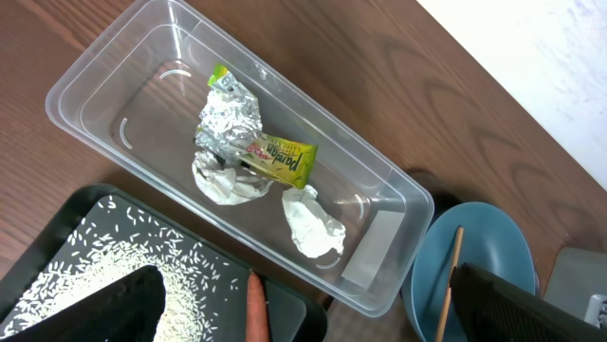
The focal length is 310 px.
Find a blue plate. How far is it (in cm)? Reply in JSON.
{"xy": [494, 245], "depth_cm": 43.2}
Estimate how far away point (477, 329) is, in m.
0.08
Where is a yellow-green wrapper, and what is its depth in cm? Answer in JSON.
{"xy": [281, 157], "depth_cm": 32.2}
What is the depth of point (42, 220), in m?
0.28
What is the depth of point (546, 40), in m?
0.40
